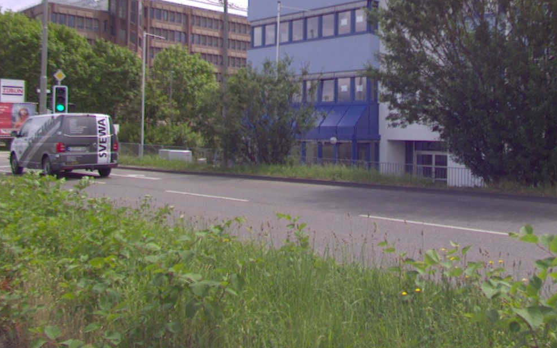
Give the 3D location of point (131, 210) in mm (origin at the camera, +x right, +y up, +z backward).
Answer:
(-2689, -627, -11126)

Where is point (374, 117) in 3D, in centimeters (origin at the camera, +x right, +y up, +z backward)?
(516, 292, -2981)

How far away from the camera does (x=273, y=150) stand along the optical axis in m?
19.0

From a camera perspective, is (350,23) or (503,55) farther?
(350,23)

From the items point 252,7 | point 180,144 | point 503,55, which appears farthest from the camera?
point 180,144

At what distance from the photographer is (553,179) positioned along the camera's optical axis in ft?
37.8

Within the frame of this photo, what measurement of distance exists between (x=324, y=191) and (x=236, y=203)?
8.58 ft

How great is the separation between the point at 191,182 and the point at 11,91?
149 ft

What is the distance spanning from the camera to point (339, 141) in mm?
29406

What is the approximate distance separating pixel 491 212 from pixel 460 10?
5441 mm

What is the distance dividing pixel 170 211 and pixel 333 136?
64.9ft

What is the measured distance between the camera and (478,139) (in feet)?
39.4

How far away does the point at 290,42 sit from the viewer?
33.9 meters

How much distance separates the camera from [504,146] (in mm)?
11986

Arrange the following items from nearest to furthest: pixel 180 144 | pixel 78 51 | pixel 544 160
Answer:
pixel 544 160
pixel 180 144
pixel 78 51

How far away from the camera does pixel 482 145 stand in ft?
39.4

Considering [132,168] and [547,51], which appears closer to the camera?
[547,51]

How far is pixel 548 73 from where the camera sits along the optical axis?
10.4 meters

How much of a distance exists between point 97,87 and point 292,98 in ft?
143

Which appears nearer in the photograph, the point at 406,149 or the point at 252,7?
the point at 406,149

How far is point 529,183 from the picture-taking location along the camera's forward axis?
12.2 metres

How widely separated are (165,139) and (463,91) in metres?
30.4

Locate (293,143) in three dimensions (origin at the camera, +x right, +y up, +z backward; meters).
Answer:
(0.53, 0.97, -18.56)
